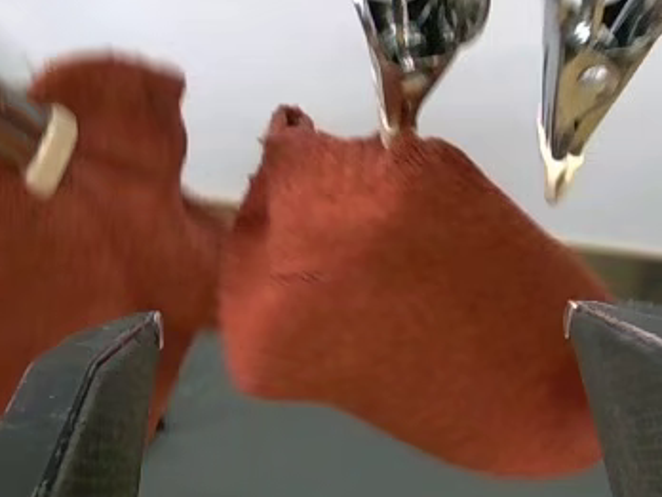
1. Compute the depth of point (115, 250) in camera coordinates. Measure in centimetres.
Approximately 20.5 cm.
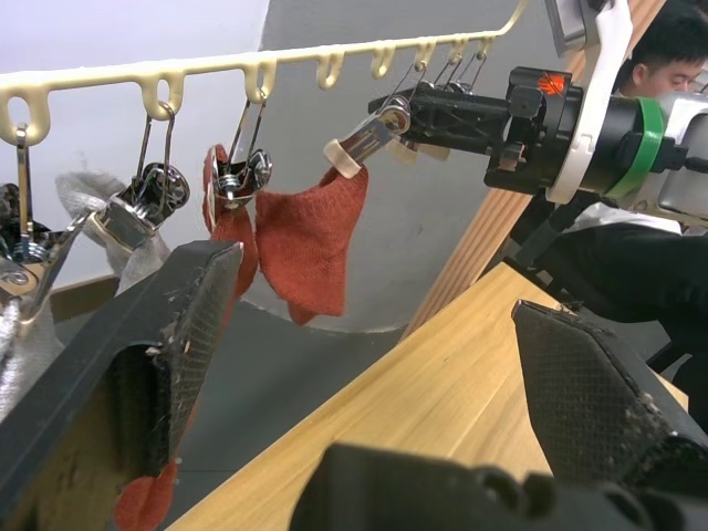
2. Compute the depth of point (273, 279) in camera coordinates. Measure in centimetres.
Approximately 23.8 cm.
